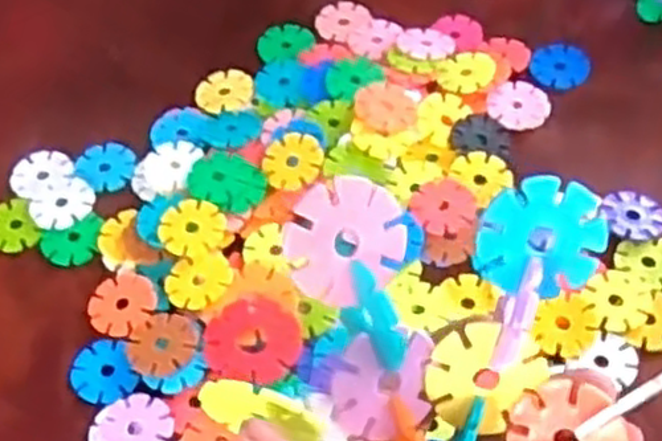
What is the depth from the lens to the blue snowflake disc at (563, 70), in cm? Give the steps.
Opposite edges: (527, 67), (591, 67)
Actual size parallel to the image plane: about 3.6 cm
Size in the image = 591 - 527 = 64 px
Focal length: about 900 px
Depth = focal length * actual size / size in the image = 900 * 3.6 / 64 = 50.6 cm
